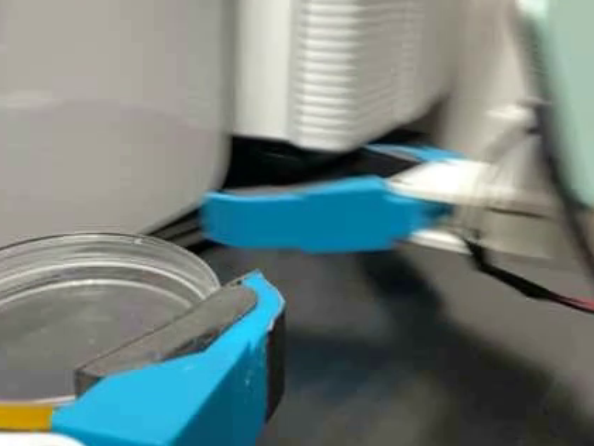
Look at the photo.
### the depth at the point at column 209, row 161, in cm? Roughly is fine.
approximately 43 cm

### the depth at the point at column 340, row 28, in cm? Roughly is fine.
approximately 40 cm

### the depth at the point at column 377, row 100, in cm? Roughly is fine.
approximately 47 cm

